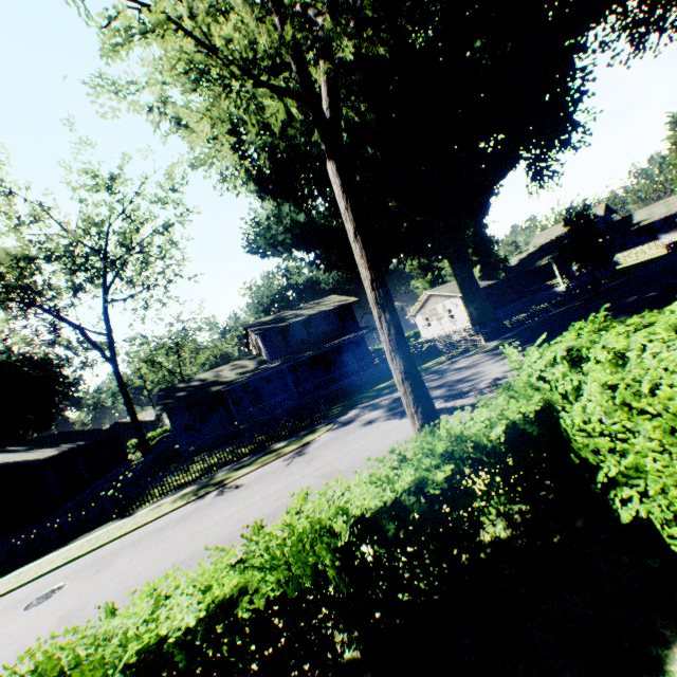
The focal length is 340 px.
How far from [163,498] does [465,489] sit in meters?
18.3

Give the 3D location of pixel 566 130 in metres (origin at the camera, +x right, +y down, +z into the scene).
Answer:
(18.49, -16.86, 27.45)

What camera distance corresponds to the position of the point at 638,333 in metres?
4.24

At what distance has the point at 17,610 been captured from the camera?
11016mm

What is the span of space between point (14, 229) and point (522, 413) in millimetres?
34789

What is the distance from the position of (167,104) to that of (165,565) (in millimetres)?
12277

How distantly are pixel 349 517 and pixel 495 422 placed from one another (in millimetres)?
2609

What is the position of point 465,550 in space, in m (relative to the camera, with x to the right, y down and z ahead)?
(1.72, 2.86, 4.56)

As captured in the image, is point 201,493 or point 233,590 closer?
point 233,590

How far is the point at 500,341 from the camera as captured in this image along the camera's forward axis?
24938 millimetres

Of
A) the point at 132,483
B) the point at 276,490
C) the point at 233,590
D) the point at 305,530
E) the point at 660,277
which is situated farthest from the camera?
the point at 660,277

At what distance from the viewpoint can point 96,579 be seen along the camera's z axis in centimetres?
1102

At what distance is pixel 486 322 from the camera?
28141 millimetres

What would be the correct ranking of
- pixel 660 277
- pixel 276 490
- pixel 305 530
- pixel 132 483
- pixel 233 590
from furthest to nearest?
1. pixel 660 277
2. pixel 132 483
3. pixel 276 490
4. pixel 305 530
5. pixel 233 590

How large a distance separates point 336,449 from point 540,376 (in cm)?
1062

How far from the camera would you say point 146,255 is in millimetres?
36219

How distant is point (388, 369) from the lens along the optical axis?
33.8m

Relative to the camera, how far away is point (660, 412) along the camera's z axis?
3418 mm

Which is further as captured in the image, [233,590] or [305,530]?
[305,530]

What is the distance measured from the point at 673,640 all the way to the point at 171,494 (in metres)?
19.8

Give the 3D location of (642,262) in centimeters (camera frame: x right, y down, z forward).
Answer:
(3670, -913, 4084)

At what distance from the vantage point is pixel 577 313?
2447 centimetres

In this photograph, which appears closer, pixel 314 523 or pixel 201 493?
pixel 314 523
